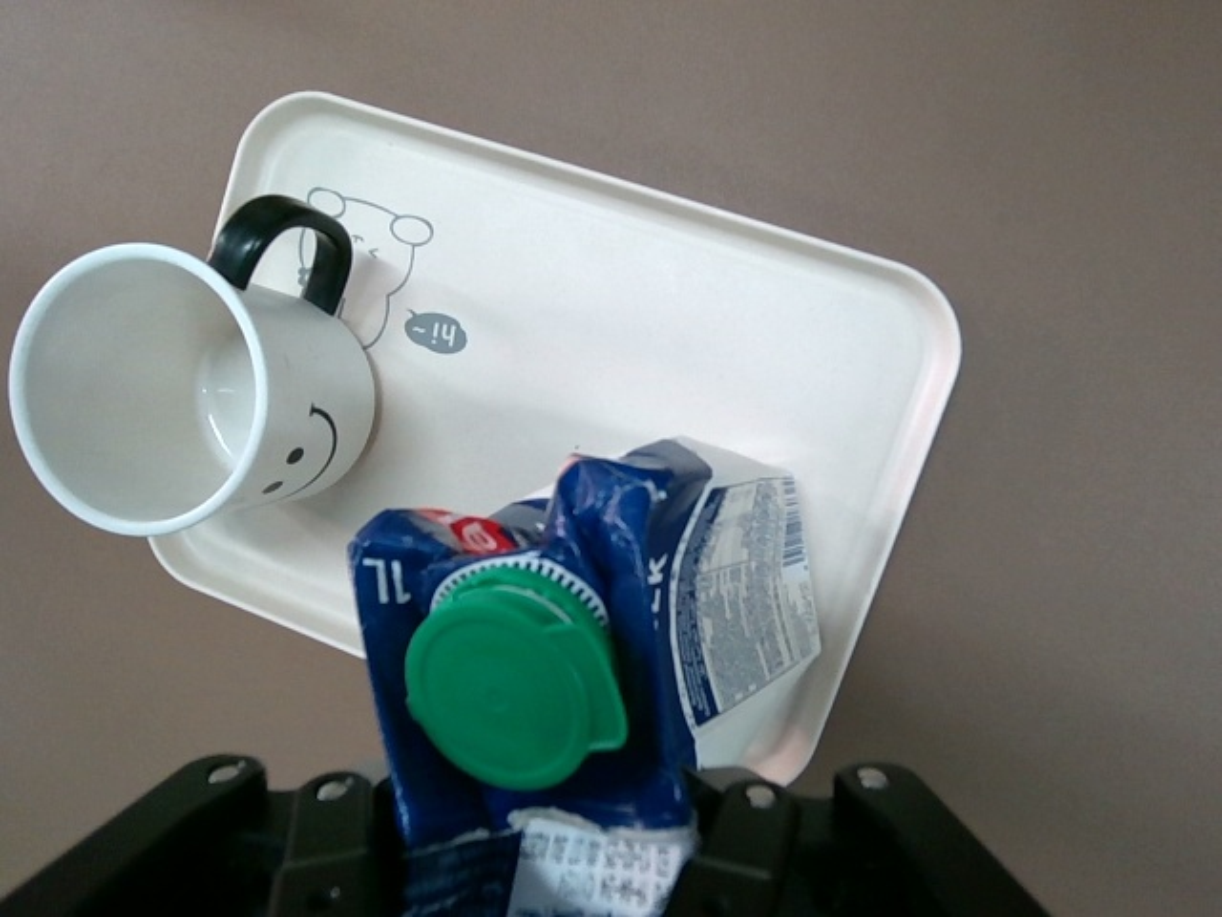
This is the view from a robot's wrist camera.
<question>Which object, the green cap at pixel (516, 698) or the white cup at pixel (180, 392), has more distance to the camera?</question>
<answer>the white cup</answer>
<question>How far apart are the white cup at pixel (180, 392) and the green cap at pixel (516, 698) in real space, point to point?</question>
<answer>27.7 centimetres</answer>
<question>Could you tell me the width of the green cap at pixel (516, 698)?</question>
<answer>2.8 centimetres</answer>
